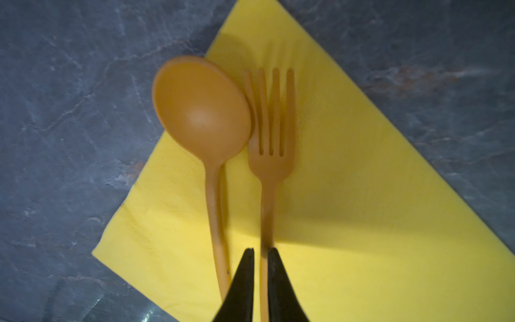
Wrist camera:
Prompt: In the wrist camera, up or down from the end effector centerline, how far is the fork at pixel <271, 156>?
Response: up: 4.9cm

Prompt: In the wrist camera, up or down from the end effector centerline, how far is the spoon at pixel <201, 114>?
Response: up: 6.8cm

Prompt: Teleop check — nudging the hand 2.6cm forward, would it still be short of the spoon at pixel <201, 114>? (yes/no)
Response: no

Prompt: How far away along the pointing direction is the fork at pixel <271, 156> from the gripper fingertips?
Response: 1.4cm

Prompt: How far must I translate sideways so my jaws align with the fork at pixel <271, 156>?
Response: right: 0.6cm

